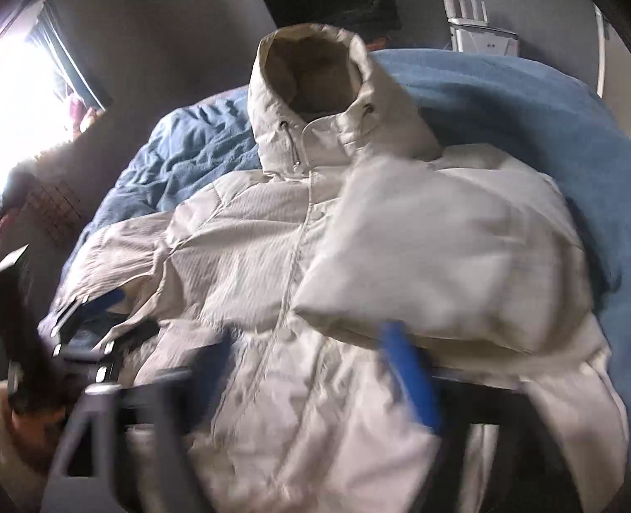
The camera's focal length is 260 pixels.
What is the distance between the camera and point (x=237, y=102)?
about 63.8 cm
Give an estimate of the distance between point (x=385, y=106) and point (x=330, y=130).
about 7.7 cm
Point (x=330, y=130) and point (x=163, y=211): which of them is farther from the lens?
point (x=163, y=211)
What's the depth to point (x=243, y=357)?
about 21.5 cm
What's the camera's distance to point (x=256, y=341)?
about 22.2 cm
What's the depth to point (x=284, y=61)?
about 34.4 cm
